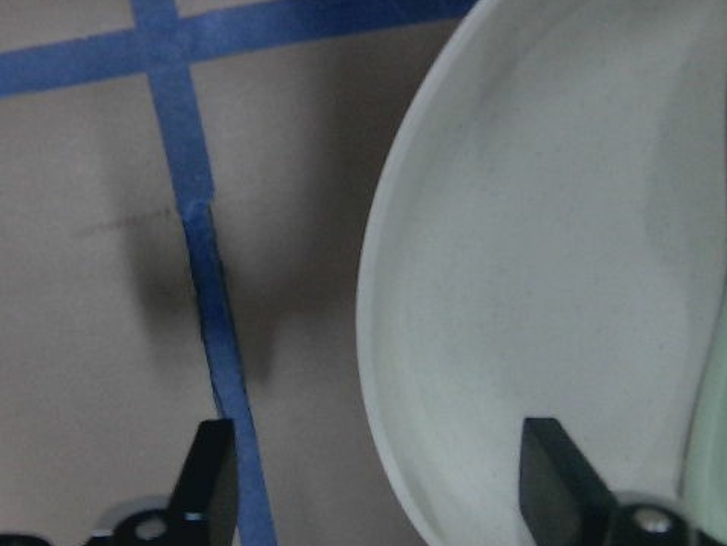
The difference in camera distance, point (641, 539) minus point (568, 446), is -3.3 cm.
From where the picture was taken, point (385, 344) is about 17.9 cm away.
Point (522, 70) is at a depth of 16.9 cm.
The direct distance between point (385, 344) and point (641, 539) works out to 8.5 cm.
